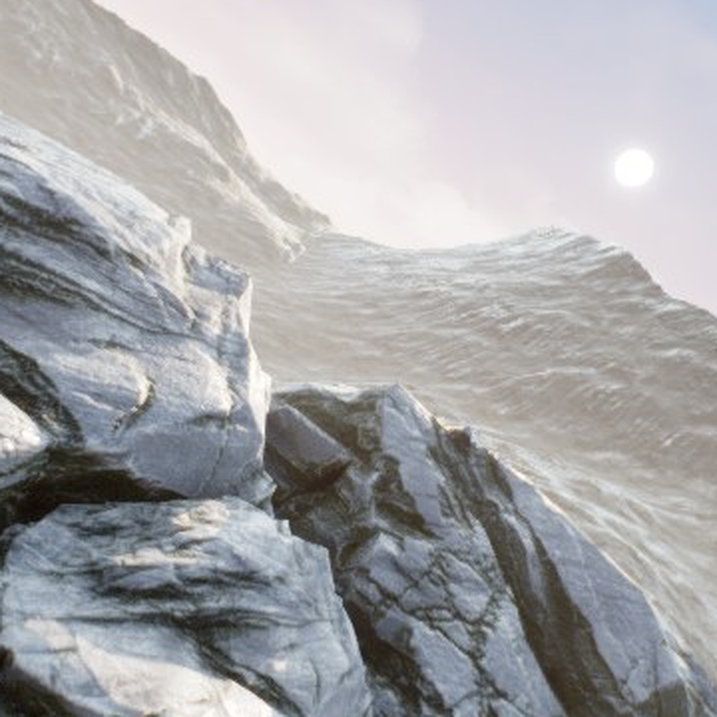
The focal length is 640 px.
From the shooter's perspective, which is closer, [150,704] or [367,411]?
[150,704]

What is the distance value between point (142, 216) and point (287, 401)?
883 cm

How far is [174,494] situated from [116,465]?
6.02 feet

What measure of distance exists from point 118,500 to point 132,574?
2146mm

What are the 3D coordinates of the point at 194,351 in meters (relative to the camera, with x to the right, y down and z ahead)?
(-4.06, -0.20, 15.96)

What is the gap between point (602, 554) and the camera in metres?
19.9

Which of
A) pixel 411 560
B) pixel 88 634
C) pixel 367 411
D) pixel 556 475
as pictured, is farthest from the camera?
pixel 556 475

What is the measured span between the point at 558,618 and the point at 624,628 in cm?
201

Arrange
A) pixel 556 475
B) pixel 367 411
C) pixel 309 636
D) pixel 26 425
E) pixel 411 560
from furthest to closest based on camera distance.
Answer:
pixel 556 475, pixel 367 411, pixel 411 560, pixel 309 636, pixel 26 425

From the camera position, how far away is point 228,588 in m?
12.2

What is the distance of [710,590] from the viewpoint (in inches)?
2052

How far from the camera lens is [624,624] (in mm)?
18361

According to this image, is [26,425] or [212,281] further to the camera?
[212,281]

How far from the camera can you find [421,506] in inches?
702

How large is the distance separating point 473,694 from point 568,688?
13.2 feet

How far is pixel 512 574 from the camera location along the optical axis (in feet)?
59.6

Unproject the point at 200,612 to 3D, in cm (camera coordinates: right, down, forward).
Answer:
(-274, 440, 1148)

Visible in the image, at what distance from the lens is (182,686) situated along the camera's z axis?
32.7ft

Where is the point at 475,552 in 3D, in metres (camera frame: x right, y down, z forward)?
(3.20, 5.25, 17.62)

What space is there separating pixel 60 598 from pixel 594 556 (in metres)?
15.2

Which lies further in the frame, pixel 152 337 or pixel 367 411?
pixel 367 411

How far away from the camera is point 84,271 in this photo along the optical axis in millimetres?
15273

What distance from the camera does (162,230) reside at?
18.8 m
